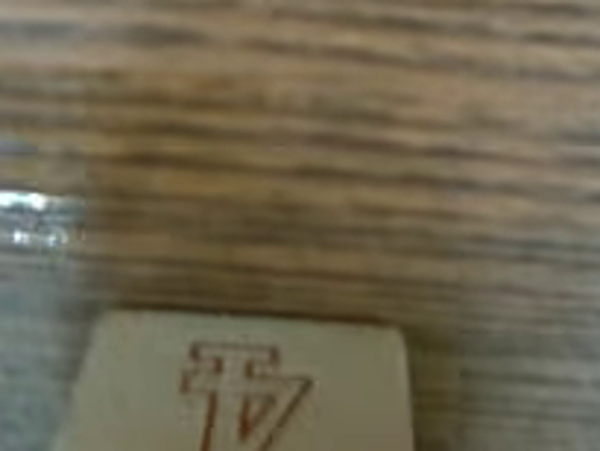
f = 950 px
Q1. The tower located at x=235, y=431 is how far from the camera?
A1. 8.1 centimetres

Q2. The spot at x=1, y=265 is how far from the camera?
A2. 9.5 centimetres

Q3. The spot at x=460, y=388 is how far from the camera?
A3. 9.9 centimetres

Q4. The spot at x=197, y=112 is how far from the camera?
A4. 8.6 centimetres

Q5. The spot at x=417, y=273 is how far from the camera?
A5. 9.3 centimetres

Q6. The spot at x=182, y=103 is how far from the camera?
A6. 8.6 centimetres

